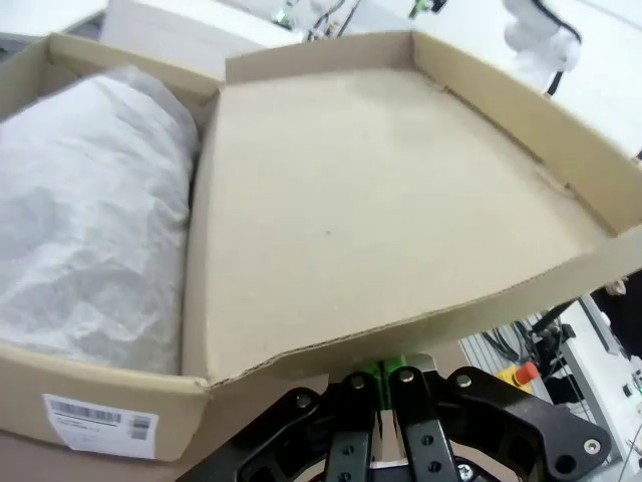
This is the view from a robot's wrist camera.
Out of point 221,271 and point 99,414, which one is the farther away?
Point 221,271
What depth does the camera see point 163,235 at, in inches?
8.7 in
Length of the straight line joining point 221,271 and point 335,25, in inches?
106.1 in
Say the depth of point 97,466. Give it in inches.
6.4 in
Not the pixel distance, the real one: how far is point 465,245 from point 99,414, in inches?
7.0 in
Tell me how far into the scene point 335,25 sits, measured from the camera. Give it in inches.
91.2 in
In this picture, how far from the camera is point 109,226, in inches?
6.7 in
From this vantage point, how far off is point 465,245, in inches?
6.3 in
